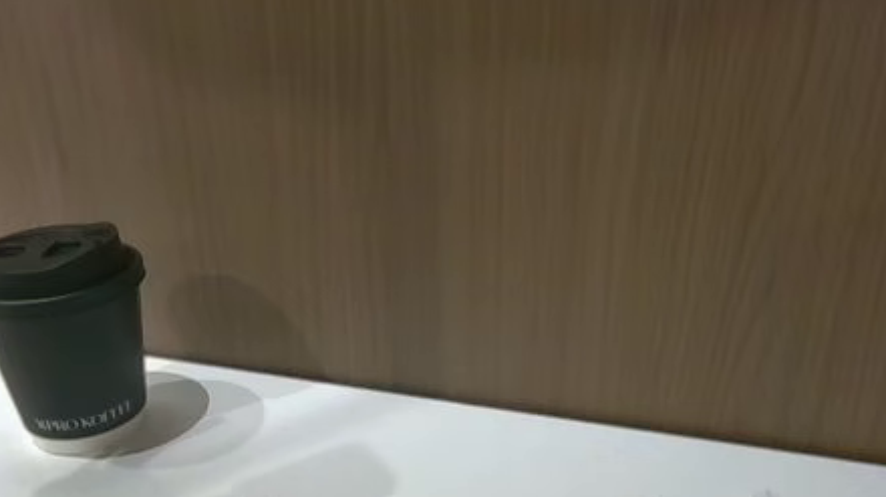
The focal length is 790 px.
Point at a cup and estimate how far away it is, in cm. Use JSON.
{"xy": [51, 290], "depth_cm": 37.3}
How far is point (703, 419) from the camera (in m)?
0.423
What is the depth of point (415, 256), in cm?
43.3
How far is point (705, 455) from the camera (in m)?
0.415
